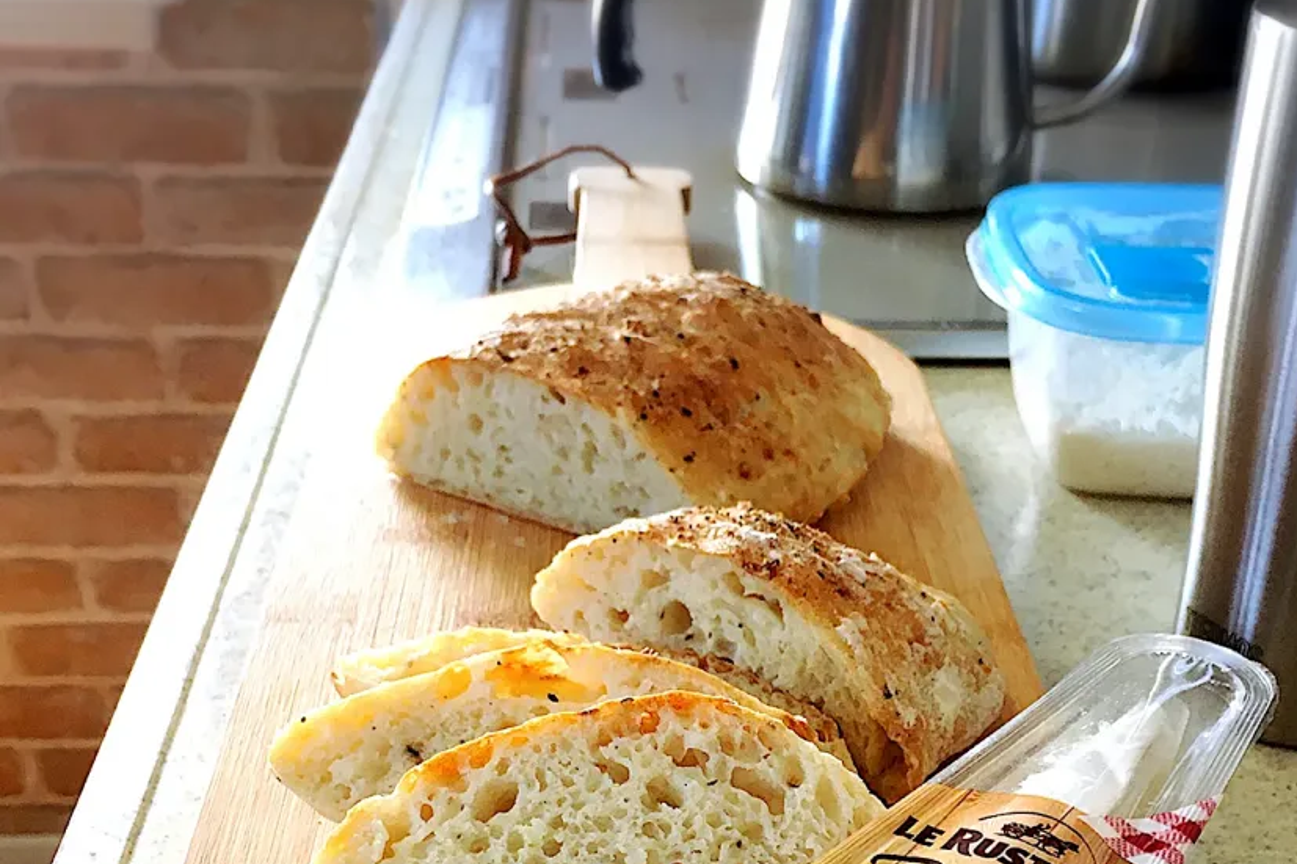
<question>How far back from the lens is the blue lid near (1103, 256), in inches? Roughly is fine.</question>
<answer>26 inches.</answer>
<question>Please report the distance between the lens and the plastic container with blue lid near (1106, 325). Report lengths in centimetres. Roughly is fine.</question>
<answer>The plastic container with blue lid near (1106, 325) sits about 63 centimetres away.</answer>
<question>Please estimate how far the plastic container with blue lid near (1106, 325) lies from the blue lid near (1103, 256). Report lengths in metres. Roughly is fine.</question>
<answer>About 0.04 metres apart.</answer>
